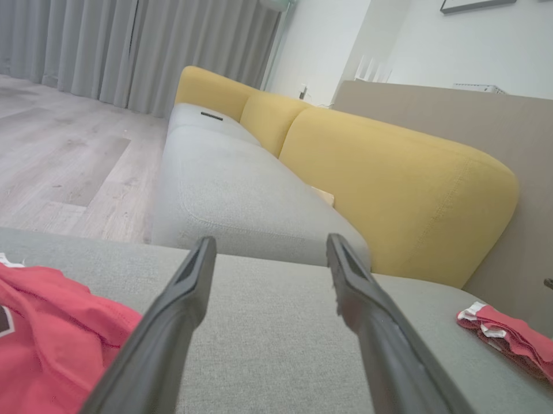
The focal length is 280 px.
Let me know whether the pale wooden floor at 15,155 is farther from the camera than 3 m.
No

I need to know which of the spot at 10,61 and the yellow backrest at 390,184 is farther from the camera.
That's the spot at 10,61.

Depth check: which is nearer the camera, the spot at 28,360 or the spot at 158,68?
The spot at 28,360, by the look of it.

What's the range from the camera to the spot at 434,199, in meters?
I'd estimate 0.73 m.

Quick one: depth of the spot at 196,276, in meters?
I'd estimate 0.08 m.

Next, the distance between the spot at 434,199 and the spot at 260,56. (Unit: meters)
About 3.37 m, straight-line.

In three-dimensional space, how far apart are the pale wooden floor at 15,155 and the yellow backrest at 390,184, in meters?
~1.62 m

How far does the camera sit from the spot at 500,30, in meters?
1.24 m, roughly.

